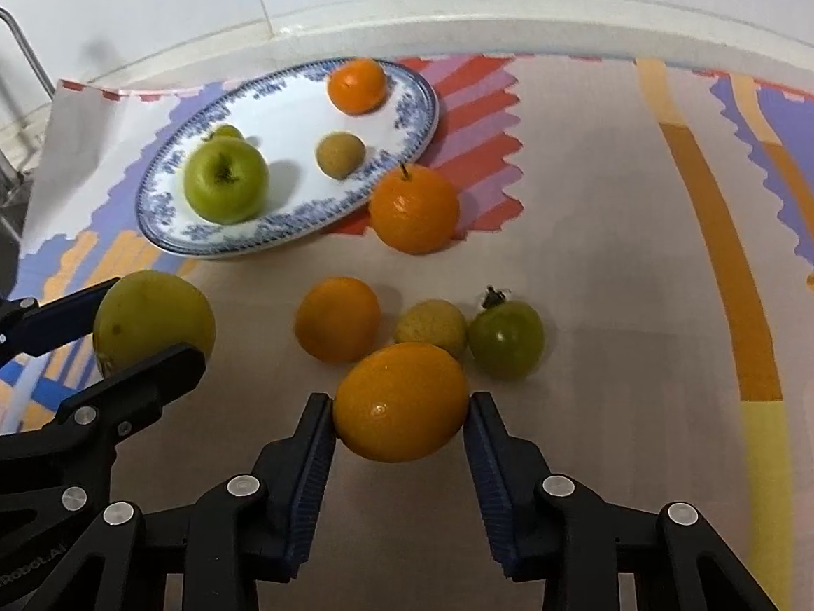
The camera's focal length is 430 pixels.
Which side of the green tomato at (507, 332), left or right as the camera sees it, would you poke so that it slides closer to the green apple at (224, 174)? right
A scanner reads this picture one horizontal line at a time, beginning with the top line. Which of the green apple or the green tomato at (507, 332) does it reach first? the green apple
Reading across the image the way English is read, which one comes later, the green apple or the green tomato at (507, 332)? the green tomato
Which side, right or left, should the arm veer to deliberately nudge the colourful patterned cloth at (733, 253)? right
